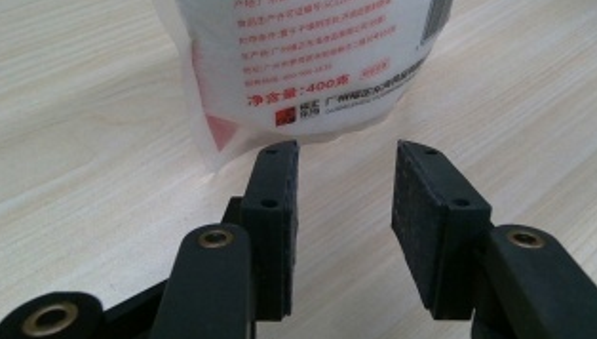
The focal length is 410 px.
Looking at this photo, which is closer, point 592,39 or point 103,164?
point 103,164

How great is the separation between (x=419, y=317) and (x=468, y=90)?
116 mm

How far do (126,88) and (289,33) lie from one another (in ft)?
0.35

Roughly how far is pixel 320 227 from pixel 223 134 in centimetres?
5.1

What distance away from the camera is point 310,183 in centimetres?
16.8

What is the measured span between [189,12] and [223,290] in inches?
3.18

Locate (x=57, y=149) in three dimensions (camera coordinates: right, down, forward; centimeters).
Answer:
(-10.0, -0.8, 17.7)

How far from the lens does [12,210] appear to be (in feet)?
0.53

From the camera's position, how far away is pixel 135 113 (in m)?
0.19

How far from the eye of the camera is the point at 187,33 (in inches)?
4.71

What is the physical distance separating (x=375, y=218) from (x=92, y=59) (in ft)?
0.52

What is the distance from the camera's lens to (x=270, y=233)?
8.1cm

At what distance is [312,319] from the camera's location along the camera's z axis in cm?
13.7

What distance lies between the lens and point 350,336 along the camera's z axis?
134 millimetres

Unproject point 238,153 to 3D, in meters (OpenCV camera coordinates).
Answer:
(-0.025, -0.007, 0.174)

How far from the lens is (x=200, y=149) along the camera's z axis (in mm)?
163

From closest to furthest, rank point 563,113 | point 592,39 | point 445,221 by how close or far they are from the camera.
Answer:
point 445,221, point 563,113, point 592,39

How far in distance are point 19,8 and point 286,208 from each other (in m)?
0.23

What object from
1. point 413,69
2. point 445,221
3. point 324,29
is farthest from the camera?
point 413,69

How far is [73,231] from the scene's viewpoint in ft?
0.51

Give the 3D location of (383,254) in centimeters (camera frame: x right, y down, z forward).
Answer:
(3.1, 3.1, 15.0)

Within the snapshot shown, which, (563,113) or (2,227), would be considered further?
(563,113)

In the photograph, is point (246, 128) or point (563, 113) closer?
point (246, 128)
